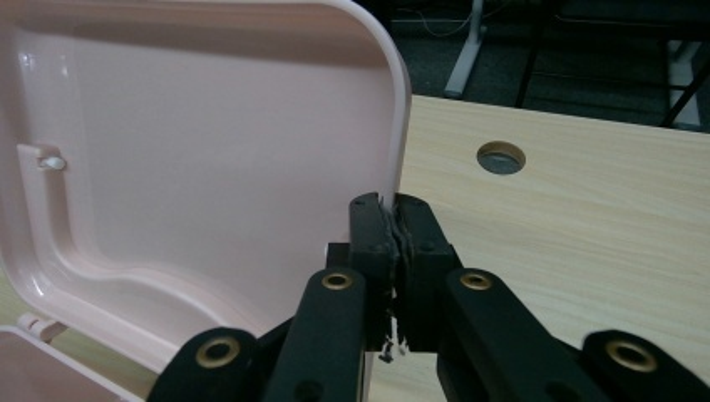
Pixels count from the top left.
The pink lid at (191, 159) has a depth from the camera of 0.18 m.
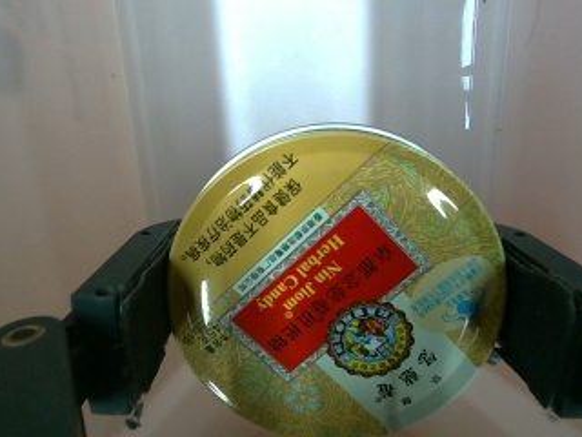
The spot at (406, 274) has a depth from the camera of 0.07 m.
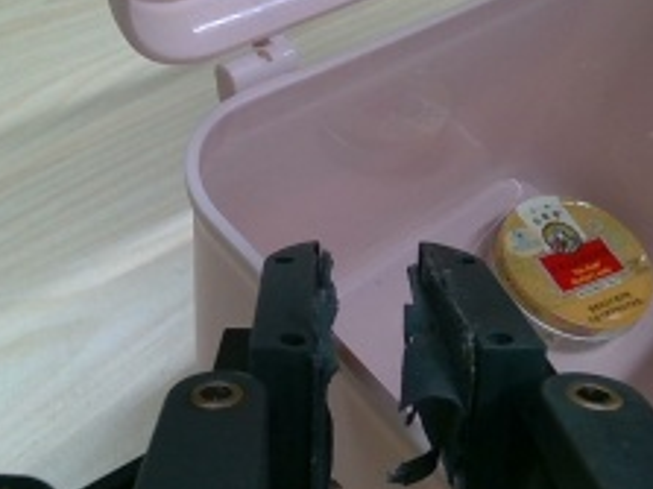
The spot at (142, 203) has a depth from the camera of 0.28 m.
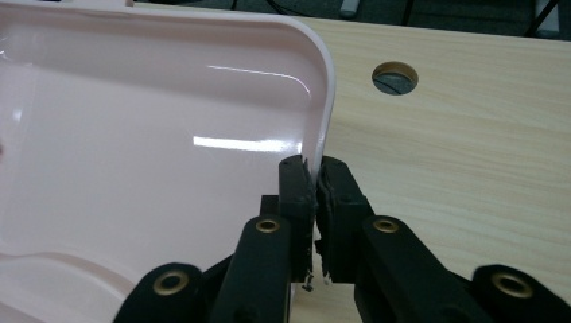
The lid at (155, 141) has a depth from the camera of 0.19 m.
